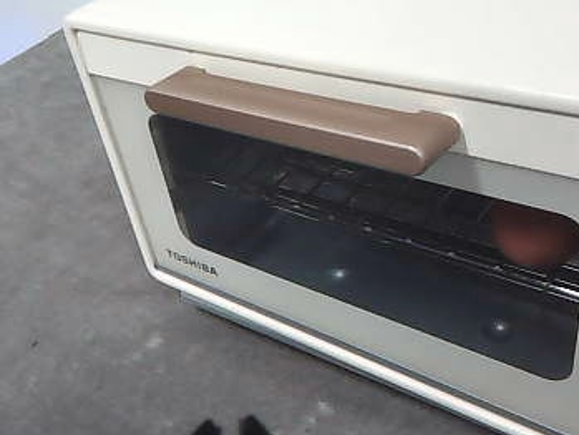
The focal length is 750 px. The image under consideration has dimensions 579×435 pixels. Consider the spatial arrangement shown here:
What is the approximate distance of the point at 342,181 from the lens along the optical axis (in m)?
0.49

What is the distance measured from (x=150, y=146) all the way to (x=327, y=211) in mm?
140

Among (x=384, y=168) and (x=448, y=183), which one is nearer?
(x=384, y=168)

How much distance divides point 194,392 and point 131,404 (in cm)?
3.8

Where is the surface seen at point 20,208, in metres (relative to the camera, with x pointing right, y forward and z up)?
(-0.227, 0.618, 0.008)

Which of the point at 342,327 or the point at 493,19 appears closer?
the point at 493,19

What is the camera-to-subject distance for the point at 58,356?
1.540 ft

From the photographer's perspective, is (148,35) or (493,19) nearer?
(493,19)

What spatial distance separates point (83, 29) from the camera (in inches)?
14.73

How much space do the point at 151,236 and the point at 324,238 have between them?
113mm

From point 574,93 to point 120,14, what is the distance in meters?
0.22

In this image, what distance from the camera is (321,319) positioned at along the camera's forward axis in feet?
1.31

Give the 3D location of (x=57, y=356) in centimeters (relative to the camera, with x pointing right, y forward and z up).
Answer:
(-15.0, 46.9, -9.0)

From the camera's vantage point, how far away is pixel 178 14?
0.35 metres

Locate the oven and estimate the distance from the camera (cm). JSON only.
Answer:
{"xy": [428, 115], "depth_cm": 27.6}

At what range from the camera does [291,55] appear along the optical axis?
1.000 feet

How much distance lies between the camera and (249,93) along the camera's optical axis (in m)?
0.31

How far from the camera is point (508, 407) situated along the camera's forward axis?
13.67 inches
